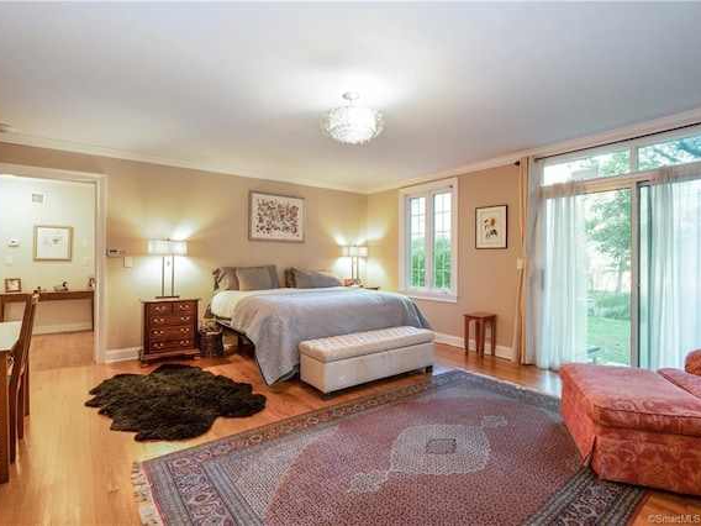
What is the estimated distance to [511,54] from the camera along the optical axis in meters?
2.24

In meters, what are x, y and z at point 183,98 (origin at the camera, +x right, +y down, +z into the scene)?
(-1.30, -1.29, 2.91)

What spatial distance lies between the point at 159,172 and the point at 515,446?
4696mm

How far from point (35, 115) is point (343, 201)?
397 cm

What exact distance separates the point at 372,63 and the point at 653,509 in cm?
286

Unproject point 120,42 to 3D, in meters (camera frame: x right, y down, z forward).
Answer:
(-1.34, -1.29, 2.18)

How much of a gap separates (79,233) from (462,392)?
255 inches

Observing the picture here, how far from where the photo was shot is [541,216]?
163 inches

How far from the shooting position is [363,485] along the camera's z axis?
1.93m

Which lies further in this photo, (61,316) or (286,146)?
(61,316)

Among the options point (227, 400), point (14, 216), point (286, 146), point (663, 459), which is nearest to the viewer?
point (663, 459)

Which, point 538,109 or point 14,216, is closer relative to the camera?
point 538,109

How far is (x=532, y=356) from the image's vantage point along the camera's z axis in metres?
4.16

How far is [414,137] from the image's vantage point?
3.77 metres

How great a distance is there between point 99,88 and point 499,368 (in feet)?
14.5

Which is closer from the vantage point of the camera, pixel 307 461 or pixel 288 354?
pixel 307 461

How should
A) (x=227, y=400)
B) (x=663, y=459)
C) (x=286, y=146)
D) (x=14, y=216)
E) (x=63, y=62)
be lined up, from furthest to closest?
(x=14, y=216)
(x=286, y=146)
(x=227, y=400)
(x=63, y=62)
(x=663, y=459)

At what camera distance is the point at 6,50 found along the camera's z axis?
2.26 meters

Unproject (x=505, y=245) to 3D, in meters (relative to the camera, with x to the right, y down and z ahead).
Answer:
(1.90, -0.22, 4.48)

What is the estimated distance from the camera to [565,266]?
12.7ft

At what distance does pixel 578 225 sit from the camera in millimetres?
3805

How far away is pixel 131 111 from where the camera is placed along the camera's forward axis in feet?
10.4

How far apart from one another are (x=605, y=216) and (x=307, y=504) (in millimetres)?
3709
